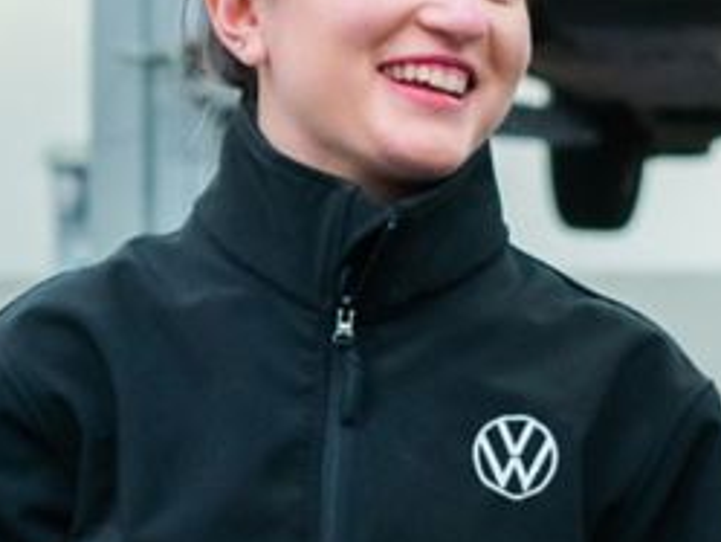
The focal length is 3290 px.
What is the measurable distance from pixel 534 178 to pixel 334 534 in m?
18.3

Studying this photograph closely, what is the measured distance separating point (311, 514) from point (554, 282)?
0.25 metres

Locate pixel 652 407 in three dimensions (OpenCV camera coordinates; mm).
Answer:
(175, 82, 1978)

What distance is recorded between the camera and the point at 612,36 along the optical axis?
5.99 m

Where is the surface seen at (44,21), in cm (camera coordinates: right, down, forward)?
(-197, -156, 2053)

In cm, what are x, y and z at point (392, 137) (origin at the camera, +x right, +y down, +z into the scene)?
(2, -8, 197)

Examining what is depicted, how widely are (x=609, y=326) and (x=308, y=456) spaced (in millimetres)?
222

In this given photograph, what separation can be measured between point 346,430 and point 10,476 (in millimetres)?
209

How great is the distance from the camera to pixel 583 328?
1.96 meters

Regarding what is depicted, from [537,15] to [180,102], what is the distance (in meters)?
0.74

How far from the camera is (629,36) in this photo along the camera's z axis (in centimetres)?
600

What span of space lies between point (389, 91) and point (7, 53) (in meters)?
18.8

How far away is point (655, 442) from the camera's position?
6.47 ft

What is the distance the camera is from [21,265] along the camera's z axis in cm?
2060

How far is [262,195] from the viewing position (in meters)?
1.95

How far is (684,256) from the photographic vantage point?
65.2 feet

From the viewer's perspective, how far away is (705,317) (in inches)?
779

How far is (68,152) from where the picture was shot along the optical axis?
14.4 metres
